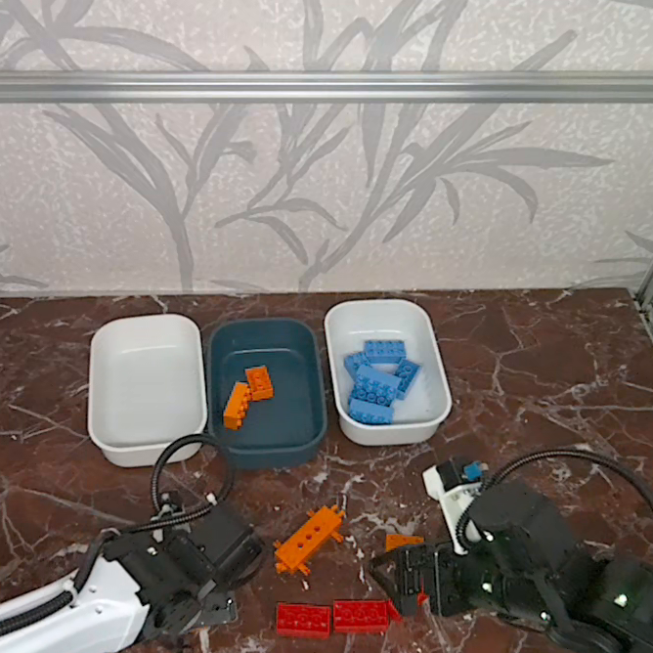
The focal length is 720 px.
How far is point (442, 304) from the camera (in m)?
1.226
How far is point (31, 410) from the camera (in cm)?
108.8
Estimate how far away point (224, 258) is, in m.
1.217
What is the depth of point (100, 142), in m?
1.049
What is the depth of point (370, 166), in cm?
108.6
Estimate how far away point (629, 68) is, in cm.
97.0
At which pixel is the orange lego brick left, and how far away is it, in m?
(237, 405), 1.051 m
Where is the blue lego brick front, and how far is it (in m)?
(405, 370), 1.104 m
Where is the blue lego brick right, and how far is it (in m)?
(360, 368), 1.081 m
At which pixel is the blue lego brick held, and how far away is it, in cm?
(386, 352), 113.1 cm
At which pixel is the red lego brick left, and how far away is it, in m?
(294, 621), 0.868 m
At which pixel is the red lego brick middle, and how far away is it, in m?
(356, 617), 0.870 m
